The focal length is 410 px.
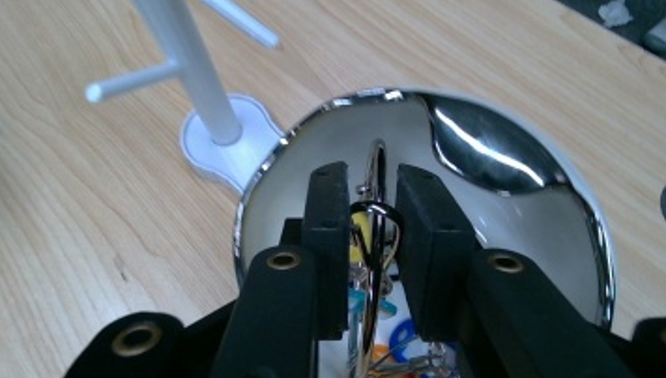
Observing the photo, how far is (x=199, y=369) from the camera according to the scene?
6.4 cm

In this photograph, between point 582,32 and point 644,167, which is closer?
point 644,167

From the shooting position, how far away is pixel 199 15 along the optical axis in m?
0.324

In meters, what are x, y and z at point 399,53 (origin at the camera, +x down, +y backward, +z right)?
(-0.099, -0.293, 0.048)

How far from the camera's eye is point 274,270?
70 millimetres

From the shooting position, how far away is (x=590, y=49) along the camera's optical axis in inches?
11.10

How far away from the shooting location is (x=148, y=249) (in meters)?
0.245

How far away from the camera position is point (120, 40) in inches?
12.55

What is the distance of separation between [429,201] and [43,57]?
354mm

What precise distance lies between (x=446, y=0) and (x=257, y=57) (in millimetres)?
151

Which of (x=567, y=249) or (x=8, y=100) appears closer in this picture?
(x=567, y=249)

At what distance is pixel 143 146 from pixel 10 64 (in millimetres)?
148

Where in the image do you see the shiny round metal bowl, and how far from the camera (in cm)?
(504, 148), 12.5 cm

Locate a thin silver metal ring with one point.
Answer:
(375,173)

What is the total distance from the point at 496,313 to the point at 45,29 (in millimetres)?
401

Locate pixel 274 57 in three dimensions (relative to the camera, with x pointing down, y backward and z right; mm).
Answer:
(-98, -301, -44)

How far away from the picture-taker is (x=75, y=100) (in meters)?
0.297

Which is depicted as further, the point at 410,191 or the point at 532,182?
the point at 532,182

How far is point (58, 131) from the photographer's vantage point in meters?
0.287
